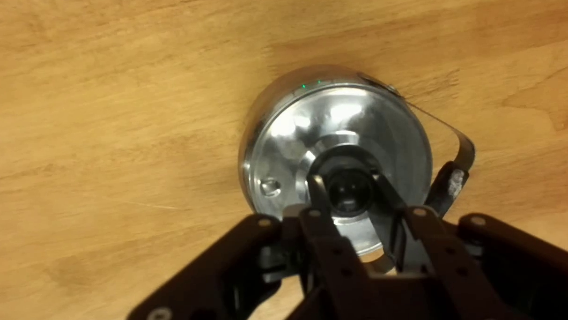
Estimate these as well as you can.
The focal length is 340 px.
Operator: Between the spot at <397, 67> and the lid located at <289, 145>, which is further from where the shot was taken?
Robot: Looks like the spot at <397, 67>.
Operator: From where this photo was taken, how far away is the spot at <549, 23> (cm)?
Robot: Somewhere near 23.9 centimetres.
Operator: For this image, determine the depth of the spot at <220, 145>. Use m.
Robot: I'd estimate 0.253 metres.
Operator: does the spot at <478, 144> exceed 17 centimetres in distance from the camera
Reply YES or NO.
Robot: YES
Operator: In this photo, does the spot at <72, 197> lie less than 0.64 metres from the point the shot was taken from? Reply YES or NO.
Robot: YES
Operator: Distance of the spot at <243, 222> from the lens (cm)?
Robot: Approximately 11.8 centimetres.
